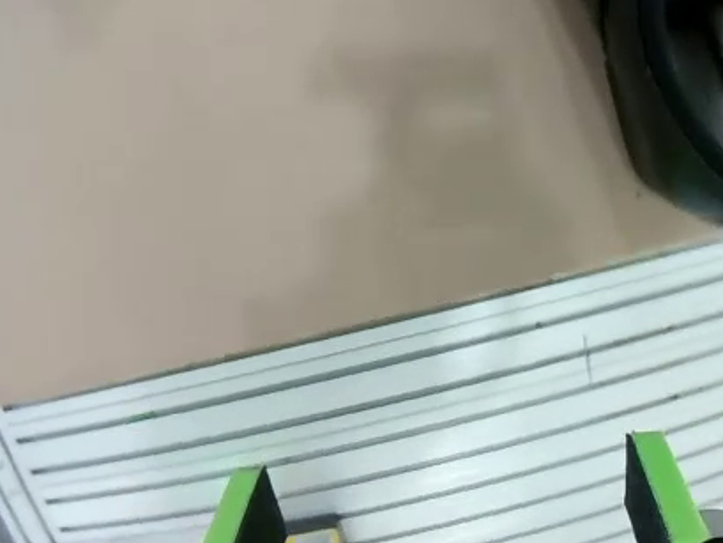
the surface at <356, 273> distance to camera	29.7 cm
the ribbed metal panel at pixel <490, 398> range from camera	46.3 cm
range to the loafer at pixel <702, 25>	22.7 cm
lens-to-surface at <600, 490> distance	48.6 cm
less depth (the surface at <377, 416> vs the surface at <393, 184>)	The surface at <393, 184>
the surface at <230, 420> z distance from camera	47.0 cm
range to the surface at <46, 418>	47.4 cm
